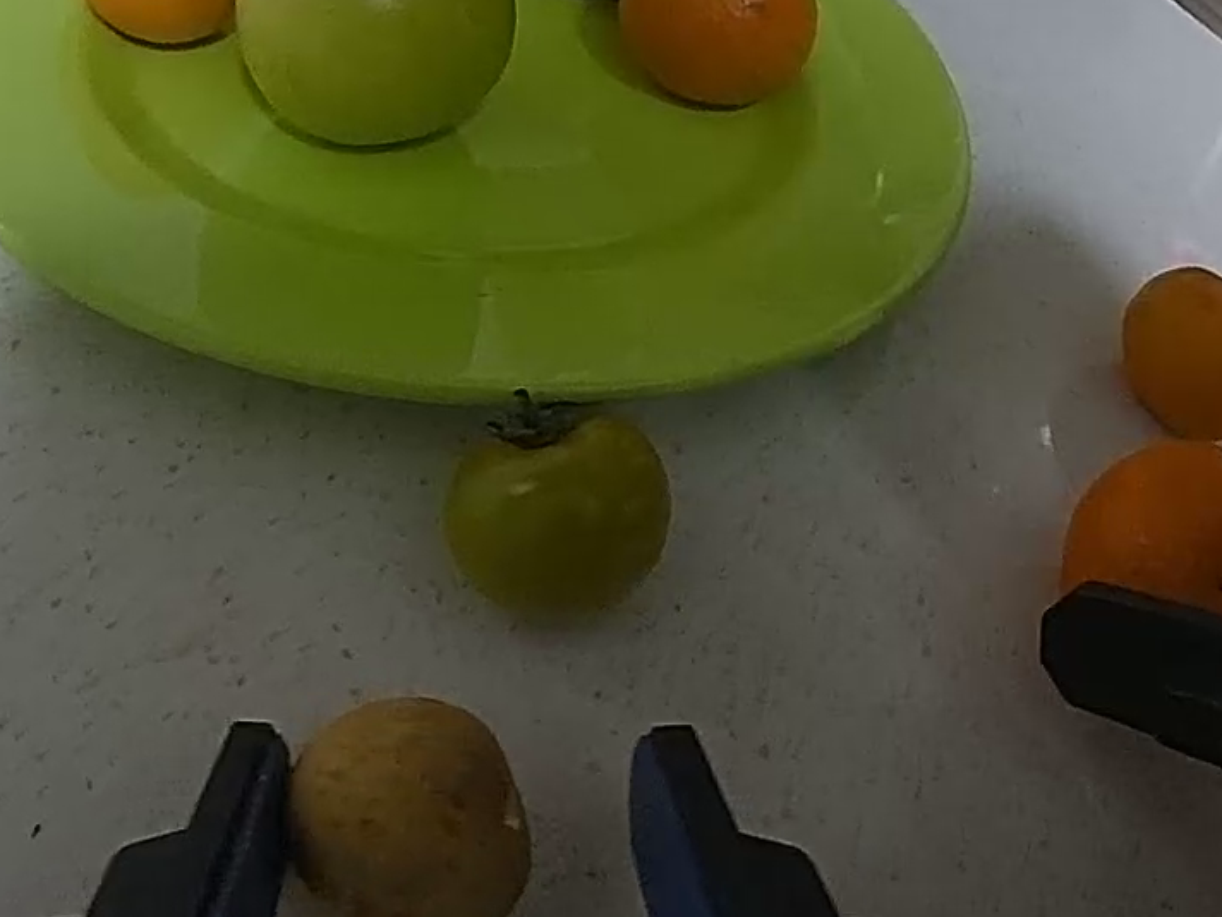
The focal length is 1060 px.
Would the small brown fruit at pixel [411, 816] get closer to the centre if the camera's view shifted right? No
Pushing the small brown fruit at pixel [411, 816] rightward: does that bring it nearer the image centre? Yes
